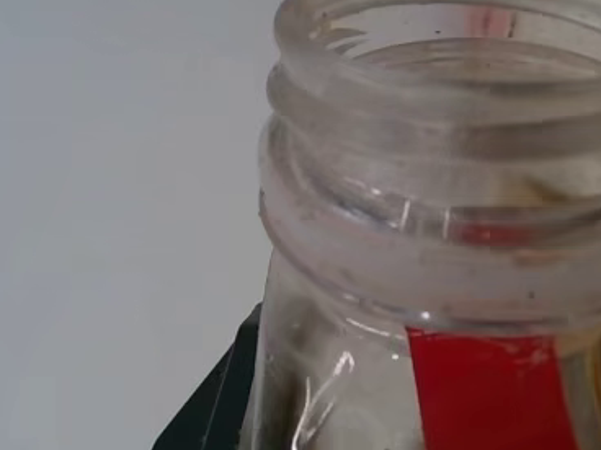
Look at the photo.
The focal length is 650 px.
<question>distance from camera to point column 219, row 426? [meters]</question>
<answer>It's 0.069 meters away.</answer>
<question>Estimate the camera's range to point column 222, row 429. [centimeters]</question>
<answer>It's about 6.9 centimeters away.</answer>
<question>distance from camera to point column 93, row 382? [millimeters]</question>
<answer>496 millimeters, roughly.</answer>
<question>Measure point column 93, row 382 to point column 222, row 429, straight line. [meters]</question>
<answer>Somewhere around 0.460 meters.</answer>
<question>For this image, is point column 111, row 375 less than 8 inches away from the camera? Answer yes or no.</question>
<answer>No.</answer>
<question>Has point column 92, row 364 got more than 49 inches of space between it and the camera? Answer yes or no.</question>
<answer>No.</answer>
